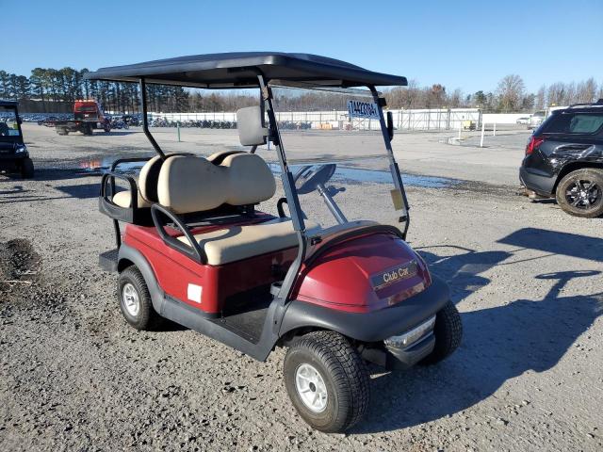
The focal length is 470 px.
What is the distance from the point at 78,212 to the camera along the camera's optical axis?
23.6ft

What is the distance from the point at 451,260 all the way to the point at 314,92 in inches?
112

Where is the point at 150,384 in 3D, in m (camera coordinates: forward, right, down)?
(2.73, -0.89, 0.93)

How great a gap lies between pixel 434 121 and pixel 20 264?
49256 millimetres

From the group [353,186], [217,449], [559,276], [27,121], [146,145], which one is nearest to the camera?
[217,449]

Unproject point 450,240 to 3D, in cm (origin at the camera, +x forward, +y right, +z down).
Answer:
(561, 180, 18)

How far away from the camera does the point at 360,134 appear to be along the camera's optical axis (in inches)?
118

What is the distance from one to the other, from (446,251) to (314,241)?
122 inches

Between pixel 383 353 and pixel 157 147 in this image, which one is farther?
pixel 157 147

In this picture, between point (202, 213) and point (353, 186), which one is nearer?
point (353, 186)

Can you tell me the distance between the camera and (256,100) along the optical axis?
3578mm

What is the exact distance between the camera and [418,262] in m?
2.68

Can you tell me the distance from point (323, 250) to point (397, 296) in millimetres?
449

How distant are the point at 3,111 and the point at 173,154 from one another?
9.29 metres

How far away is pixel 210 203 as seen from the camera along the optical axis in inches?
139

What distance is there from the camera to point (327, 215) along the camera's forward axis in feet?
9.18

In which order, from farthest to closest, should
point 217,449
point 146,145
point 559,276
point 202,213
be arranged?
point 146,145
point 559,276
point 202,213
point 217,449

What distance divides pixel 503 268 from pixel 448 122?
46.7 meters

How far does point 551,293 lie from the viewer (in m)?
4.04

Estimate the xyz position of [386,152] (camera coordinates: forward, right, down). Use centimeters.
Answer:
(311, 57, -49)

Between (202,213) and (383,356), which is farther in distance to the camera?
(202,213)

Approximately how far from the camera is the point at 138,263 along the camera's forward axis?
3.29 m

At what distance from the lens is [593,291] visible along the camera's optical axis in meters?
4.07
